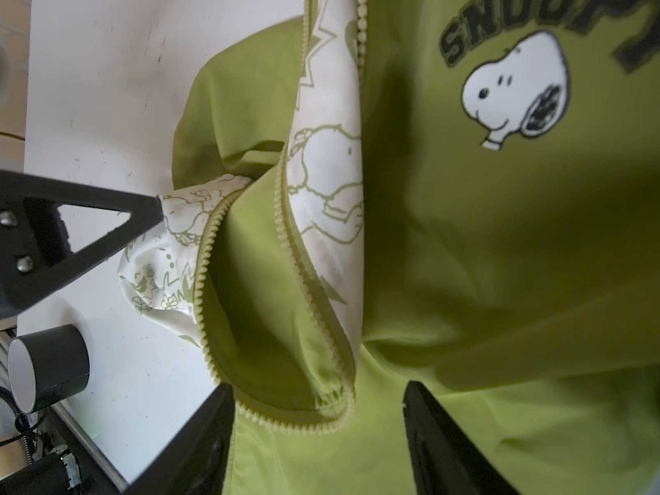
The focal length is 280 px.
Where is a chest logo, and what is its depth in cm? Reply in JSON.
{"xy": [517, 90], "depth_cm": 11.3}
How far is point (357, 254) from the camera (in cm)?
10.3
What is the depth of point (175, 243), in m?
0.17
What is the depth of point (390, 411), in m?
0.15
